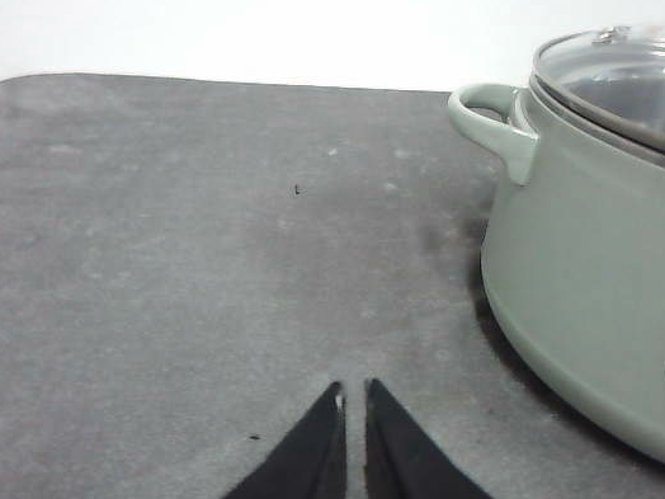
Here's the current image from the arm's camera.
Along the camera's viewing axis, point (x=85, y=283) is 14 inches out.
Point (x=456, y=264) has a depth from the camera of 15 inches.
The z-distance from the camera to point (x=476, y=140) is 10 inches.
